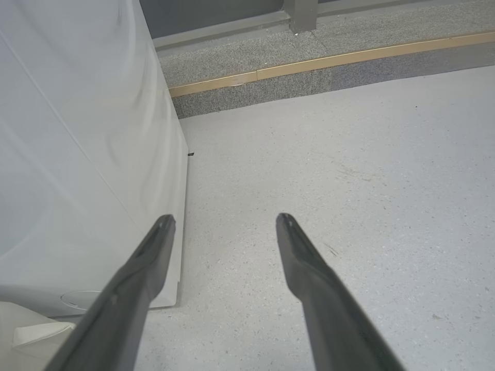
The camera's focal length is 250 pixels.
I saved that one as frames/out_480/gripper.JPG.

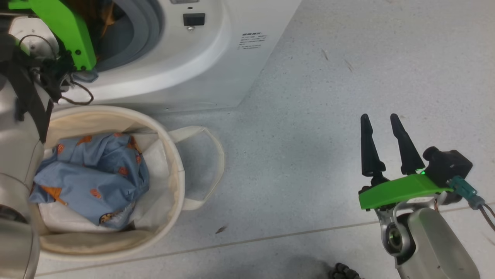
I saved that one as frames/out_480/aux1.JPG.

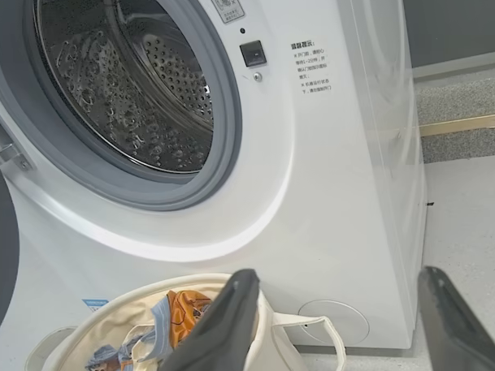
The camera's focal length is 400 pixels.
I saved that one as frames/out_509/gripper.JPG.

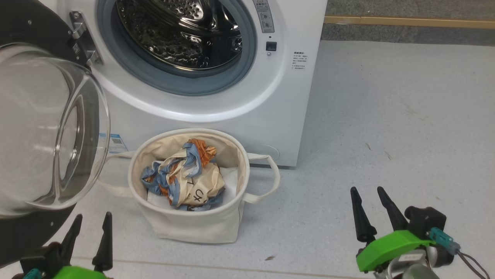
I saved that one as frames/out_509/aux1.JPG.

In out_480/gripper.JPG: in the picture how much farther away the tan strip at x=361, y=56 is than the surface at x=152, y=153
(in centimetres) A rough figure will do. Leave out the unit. 38
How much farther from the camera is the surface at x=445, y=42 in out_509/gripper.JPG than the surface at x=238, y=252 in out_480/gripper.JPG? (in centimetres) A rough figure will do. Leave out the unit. 63
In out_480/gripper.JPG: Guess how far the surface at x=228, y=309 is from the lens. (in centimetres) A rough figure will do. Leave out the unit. 45
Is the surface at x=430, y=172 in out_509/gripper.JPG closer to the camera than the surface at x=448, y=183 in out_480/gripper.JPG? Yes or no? no
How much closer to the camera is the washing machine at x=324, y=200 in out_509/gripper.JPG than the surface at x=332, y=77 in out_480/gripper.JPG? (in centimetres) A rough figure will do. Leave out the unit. 37
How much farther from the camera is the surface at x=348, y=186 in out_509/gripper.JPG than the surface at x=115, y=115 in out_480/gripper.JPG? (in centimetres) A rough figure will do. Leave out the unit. 14
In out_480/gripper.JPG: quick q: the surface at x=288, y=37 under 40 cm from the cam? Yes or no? no
